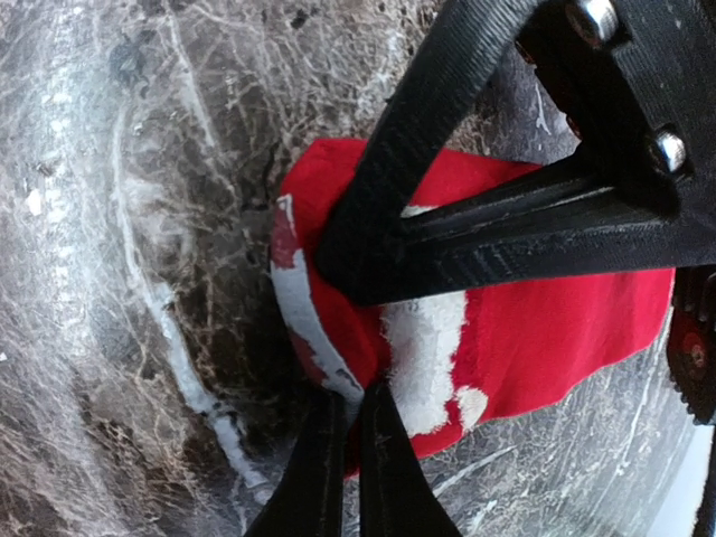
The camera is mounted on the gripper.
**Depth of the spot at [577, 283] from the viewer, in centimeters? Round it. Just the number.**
11

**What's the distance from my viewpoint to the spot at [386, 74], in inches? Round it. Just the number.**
3

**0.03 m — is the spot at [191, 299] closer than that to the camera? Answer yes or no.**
no

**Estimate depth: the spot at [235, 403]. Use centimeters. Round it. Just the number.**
8

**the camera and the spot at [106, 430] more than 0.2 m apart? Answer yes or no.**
no

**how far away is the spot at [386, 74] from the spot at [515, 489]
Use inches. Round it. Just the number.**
7

